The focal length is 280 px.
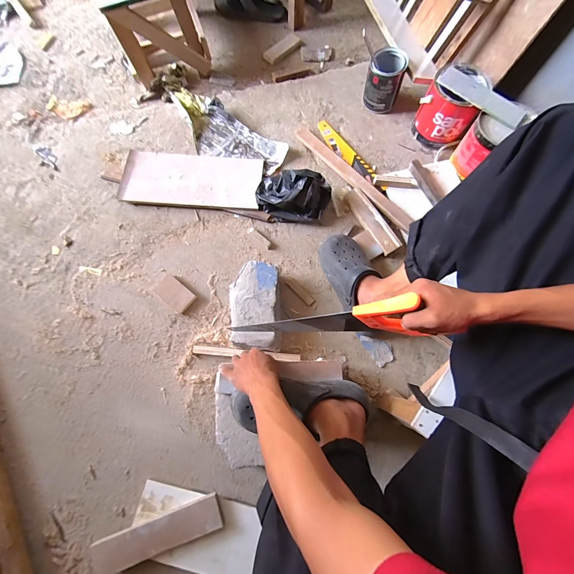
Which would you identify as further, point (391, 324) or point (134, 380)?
point (134, 380)

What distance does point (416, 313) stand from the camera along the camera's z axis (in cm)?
37.7

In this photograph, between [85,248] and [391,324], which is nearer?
[391,324]

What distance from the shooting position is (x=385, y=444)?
0.651 metres

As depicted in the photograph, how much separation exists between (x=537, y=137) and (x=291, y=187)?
1.655 feet

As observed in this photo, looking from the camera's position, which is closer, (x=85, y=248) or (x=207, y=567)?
(x=207, y=567)

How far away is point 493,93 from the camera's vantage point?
0.748 m

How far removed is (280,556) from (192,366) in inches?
18.54

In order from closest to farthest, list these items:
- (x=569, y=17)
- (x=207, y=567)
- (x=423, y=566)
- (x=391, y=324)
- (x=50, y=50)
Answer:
(x=423, y=566) → (x=391, y=324) → (x=207, y=567) → (x=569, y=17) → (x=50, y=50)

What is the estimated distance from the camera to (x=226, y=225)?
0.811m

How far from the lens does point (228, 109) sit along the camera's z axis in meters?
0.904

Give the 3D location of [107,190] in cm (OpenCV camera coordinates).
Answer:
(-52.6, -28.3, 82.9)

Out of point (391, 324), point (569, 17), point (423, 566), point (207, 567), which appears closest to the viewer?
point (423, 566)

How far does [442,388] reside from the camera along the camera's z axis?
1.619 ft

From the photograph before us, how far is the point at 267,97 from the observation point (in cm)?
93.3

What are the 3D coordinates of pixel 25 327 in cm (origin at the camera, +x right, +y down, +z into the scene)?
(-66.5, 10.3, 71.9)

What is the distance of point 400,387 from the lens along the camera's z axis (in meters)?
0.697

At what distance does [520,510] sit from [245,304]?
1.786 ft

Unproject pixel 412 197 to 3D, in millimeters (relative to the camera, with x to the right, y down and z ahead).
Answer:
(368, -262, 827)

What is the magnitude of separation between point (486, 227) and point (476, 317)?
7.79 inches

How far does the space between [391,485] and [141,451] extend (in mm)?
566

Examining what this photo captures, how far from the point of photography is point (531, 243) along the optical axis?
1.446 feet

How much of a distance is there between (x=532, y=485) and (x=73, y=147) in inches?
48.42
